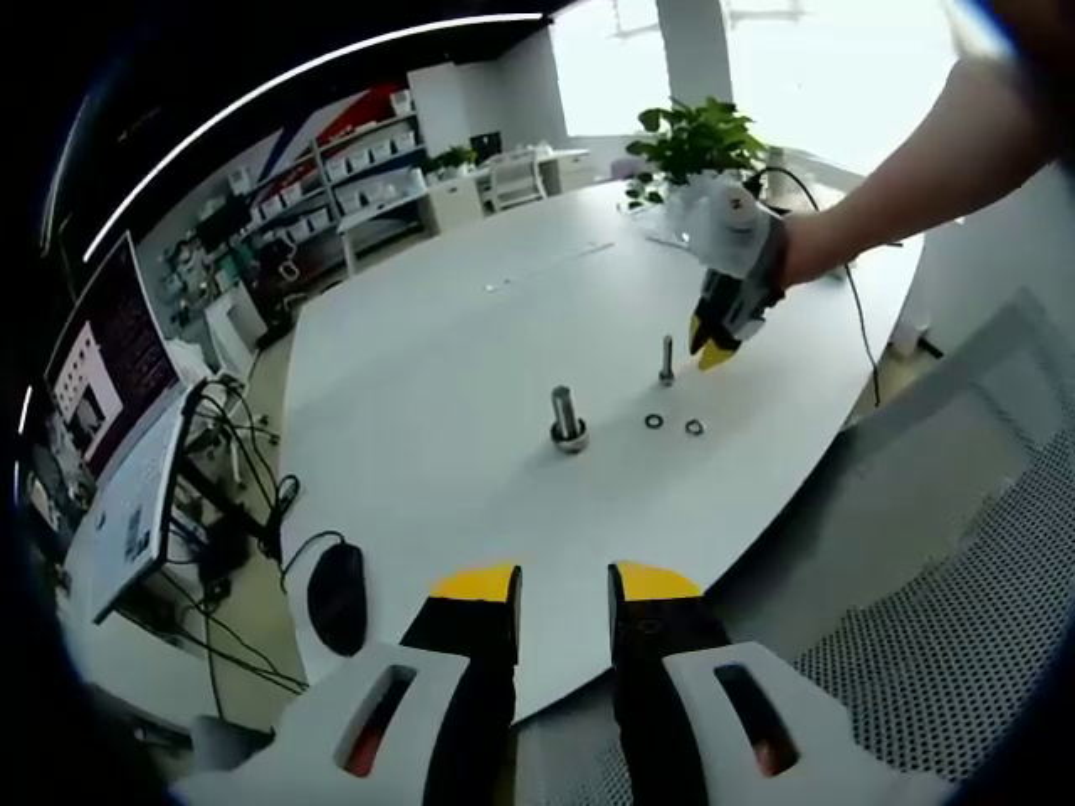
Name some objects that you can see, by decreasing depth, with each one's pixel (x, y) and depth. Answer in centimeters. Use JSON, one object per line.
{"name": "white desk", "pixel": [555, 182], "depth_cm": 303.7}
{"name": "green potted plant", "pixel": [457, 160], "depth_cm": 273.3}
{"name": "white chair", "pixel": [516, 180], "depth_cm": 269.7}
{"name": "green potted plant", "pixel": [686, 143], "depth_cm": 75.7}
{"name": "white desk", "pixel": [518, 385], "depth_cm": 43.3}
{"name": "metal bolt", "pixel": [568, 427], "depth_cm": 33.1}
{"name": "black computer mouse", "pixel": [336, 591], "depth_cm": 24.5}

